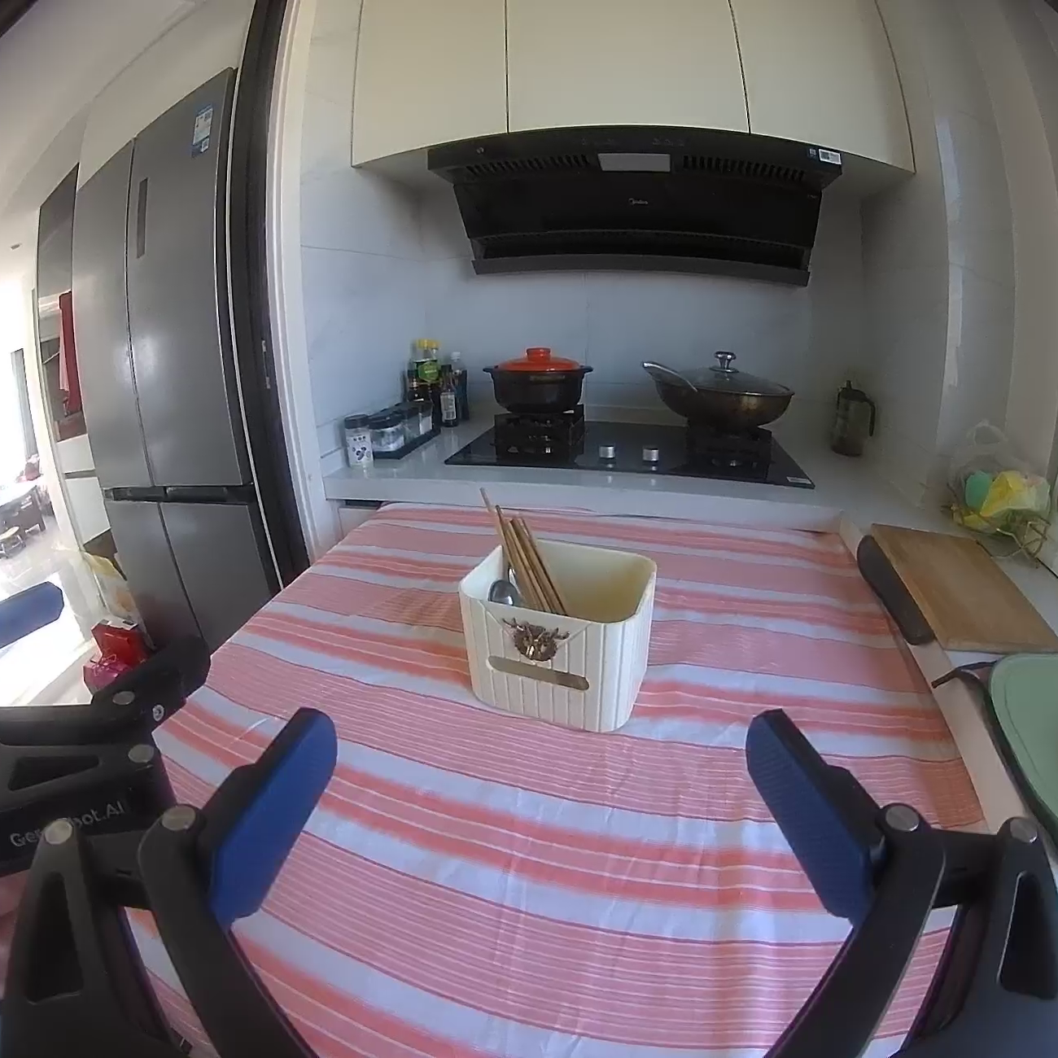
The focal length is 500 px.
Q: the red-lidded pot located at <540, 383> how wide
A. 20.2 centimeters
B. 11.0 centimeters
A: A
Q: I'm trying to figure out if the wooden cutting board located at <964, 587> or the red-lidded pot located at <540, 383> is closer to the camera. Which?
A. the red-lidded pot
B. the wooden cutting board
A: B
Q: Tell me the distance from the viewpoint to the wok located at <719, 395>.
A. 133.8 centimeters
B. 89.7 centimeters
C. 199.8 centimeters
A: B
Q: Give me the range from the camera to the fridge located at <158, 367>.
A. 50.0 centimeters
B. 156.5 centimeters
C. 28.3 centimeters
D. 88.5 centimeters
A: D
Q: How far is the chopsticks located at <528, 558> from me, looking through this camera?
A. 23.1 centimeters
B. 34.1 centimeters
C. 50.3 centimeters
A: C
